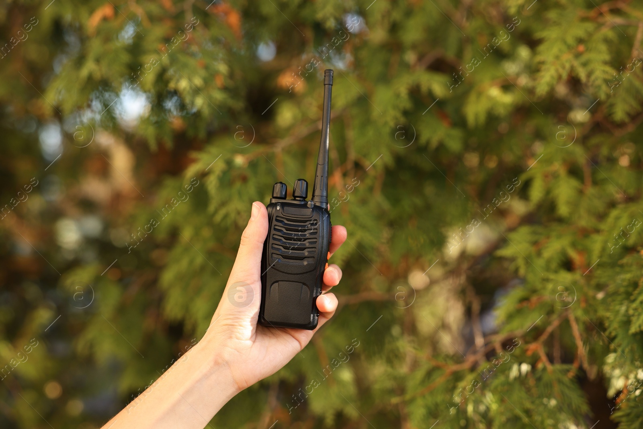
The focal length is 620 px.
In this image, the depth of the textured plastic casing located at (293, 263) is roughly 0.56 metres.
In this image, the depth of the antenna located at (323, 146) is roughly 0.54 metres.
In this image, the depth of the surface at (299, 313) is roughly 0.55 metres.
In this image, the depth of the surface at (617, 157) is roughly 0.75 metres.
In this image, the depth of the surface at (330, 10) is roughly 0.74 metres.
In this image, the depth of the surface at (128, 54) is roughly 0.73 metres.
